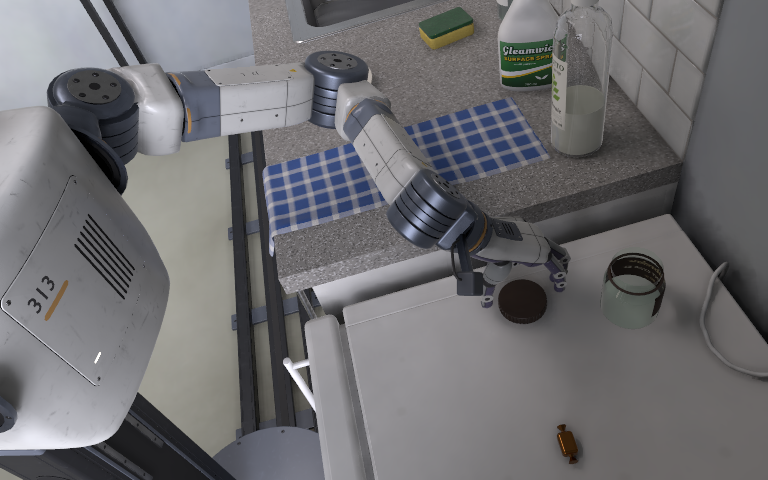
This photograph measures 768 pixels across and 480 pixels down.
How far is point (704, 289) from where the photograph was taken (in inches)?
31.96

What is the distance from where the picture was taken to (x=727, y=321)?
776 millimetres

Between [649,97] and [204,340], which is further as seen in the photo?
[204,340]

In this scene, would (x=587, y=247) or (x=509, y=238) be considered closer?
(x=509, y=238)

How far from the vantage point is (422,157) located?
0.748 metres

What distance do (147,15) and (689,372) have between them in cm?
269.8

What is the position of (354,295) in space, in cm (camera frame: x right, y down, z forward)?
(-4.7, 8.8, 95.7)

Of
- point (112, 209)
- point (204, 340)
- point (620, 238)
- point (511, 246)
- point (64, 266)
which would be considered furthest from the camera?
point (204, 340)

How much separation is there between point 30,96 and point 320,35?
2.210 meters

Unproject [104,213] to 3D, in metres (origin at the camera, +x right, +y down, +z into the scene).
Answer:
(-0.300, -0.028, 0.646)

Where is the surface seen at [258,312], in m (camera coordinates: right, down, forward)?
(-0.418, 0.241, 2.004)

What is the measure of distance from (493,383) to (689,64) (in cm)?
49.1

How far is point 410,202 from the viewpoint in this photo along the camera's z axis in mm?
667

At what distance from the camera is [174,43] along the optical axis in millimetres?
2821

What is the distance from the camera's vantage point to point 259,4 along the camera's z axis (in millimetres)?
1464

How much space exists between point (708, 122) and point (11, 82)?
3.004 metres

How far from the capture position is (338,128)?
0.863 meters

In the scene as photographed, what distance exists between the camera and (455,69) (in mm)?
1138

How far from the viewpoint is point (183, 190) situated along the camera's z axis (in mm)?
2507

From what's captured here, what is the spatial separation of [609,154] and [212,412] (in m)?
1.397

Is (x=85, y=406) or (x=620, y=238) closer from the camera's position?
(x=85, y=406)

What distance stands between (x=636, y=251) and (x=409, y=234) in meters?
0.393

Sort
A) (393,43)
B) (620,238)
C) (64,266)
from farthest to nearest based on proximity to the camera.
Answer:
(393,43), (620,238), (64,266)
